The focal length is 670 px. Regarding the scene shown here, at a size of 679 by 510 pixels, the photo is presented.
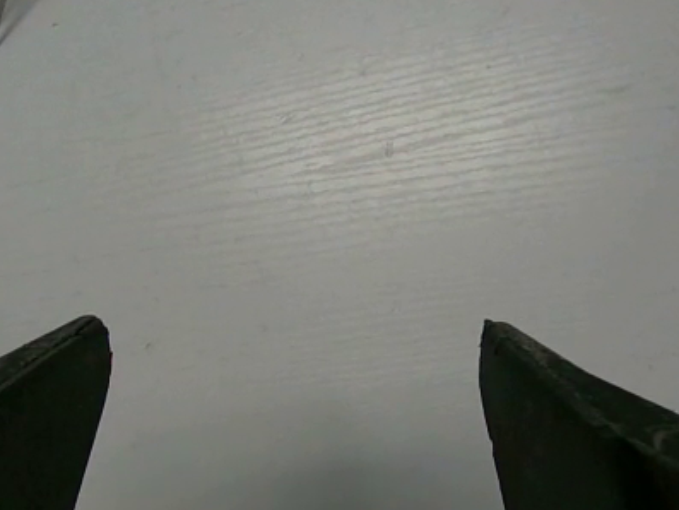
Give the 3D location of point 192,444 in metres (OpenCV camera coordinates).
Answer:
(-0.068, 0.087, 0.305)

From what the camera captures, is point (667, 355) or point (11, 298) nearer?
point (667, 355)

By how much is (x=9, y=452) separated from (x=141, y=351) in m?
0.213

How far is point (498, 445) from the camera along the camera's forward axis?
0.134m

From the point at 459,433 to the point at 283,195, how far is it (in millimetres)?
132

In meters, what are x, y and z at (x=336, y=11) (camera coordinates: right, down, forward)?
(-0.002, -0.112, 0.309)

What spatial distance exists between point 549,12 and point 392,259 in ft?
0.427

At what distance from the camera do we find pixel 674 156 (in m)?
0.295

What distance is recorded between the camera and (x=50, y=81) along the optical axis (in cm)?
31.7

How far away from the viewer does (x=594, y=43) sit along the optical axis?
300 millimetres

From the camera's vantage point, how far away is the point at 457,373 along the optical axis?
0.978ft

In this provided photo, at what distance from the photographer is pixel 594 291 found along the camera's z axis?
29.5 centimetres

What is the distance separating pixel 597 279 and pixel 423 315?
0.077 meters

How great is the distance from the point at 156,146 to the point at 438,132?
13.1 cm

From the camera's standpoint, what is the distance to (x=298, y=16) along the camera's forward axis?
0.310m

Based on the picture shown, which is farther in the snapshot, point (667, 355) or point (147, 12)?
point (147, 12)

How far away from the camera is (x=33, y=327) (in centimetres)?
31.3

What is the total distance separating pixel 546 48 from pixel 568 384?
233 mm

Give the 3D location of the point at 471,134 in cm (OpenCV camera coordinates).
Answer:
(5.9, -5.4, 30.2)

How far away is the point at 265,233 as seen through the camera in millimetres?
307
